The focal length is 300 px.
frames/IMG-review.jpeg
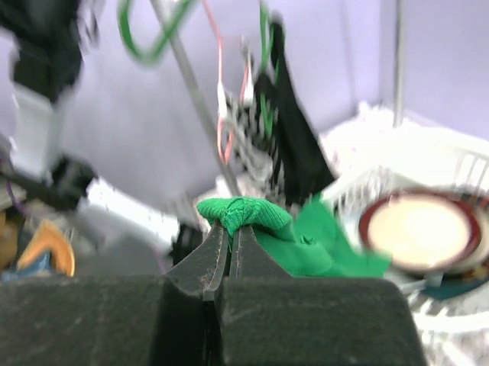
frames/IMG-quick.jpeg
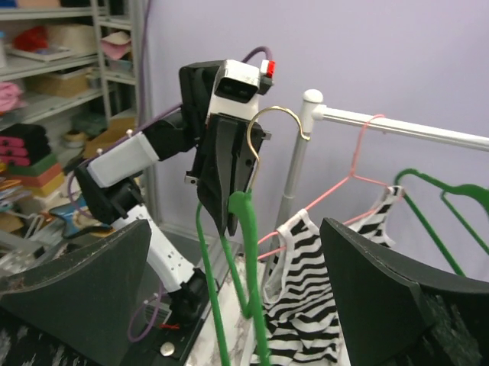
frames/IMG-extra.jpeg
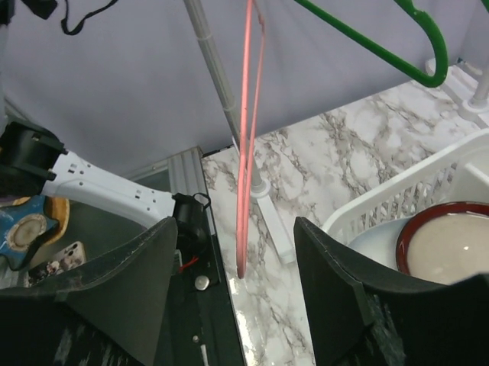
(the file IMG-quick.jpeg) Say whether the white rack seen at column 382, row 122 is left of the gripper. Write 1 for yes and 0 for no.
0

